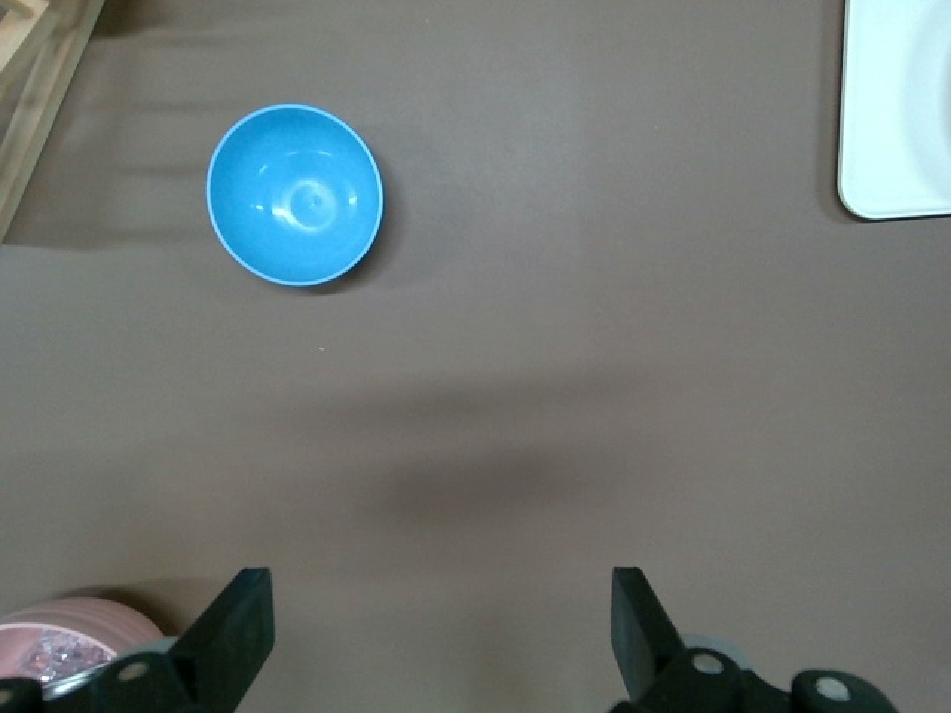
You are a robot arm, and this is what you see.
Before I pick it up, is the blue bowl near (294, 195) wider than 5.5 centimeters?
Yes.

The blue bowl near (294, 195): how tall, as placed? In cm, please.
It stands 4.7 centimeters high.

